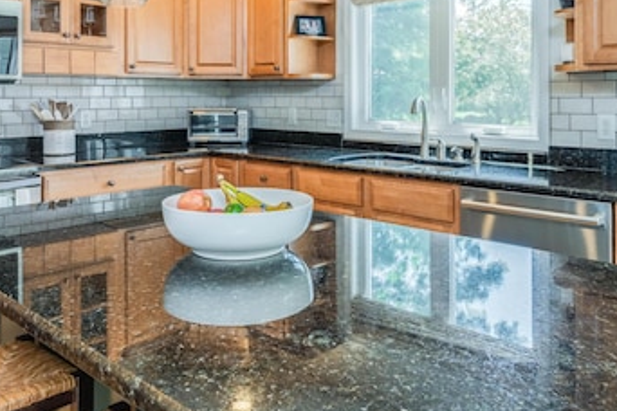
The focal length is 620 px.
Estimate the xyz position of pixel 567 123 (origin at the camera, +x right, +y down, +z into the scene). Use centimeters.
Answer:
(126, -40, 297)

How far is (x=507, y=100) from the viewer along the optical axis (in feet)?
10.6

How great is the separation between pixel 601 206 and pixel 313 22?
2158 millimetres

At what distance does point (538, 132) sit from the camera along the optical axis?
308 centimetres

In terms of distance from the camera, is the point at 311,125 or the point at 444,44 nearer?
the point at 444,44

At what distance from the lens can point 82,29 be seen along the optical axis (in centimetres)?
351

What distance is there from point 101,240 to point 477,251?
0.90 metres

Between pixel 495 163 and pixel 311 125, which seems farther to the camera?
pixel 311 125

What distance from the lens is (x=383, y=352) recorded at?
35.5 inches

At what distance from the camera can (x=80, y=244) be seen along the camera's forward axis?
148 centimetres

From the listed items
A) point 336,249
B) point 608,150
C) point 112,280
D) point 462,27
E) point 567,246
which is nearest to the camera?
point 112,280

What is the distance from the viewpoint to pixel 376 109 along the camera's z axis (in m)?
3.83

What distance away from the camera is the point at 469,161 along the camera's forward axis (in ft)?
10.8

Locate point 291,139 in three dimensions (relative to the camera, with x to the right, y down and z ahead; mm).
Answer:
(-119, -462, 4252)

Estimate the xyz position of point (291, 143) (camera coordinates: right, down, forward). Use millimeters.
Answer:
(-119, -437, 4251)

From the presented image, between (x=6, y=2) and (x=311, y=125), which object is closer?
(x=6, y=2)

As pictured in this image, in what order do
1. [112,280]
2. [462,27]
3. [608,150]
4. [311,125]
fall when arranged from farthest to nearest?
[311,125], [462,27], [608,150], [112,280]

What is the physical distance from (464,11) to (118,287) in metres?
2.78

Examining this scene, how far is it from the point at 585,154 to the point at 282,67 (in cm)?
181

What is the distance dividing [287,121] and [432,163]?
1.32 m

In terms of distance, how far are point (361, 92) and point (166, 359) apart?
3167 mm

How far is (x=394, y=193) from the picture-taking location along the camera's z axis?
293cm

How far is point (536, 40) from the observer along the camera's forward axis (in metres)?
3.03
